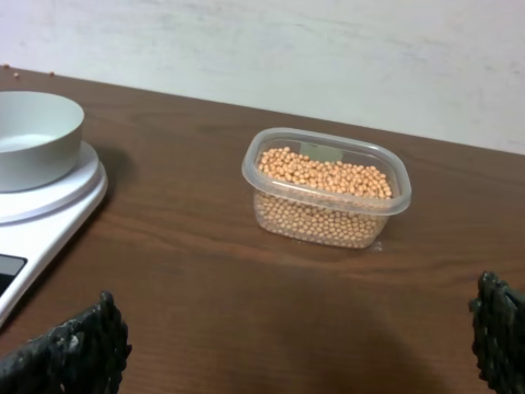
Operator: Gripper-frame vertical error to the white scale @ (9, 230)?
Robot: 7 cm down
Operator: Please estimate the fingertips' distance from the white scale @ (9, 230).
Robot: 29 cm
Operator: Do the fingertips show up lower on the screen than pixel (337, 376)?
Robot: no
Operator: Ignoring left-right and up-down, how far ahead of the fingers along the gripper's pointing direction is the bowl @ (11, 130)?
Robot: 27 cm
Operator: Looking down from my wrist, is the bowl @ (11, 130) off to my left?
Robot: yes
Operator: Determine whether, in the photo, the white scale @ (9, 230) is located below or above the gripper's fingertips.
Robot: above
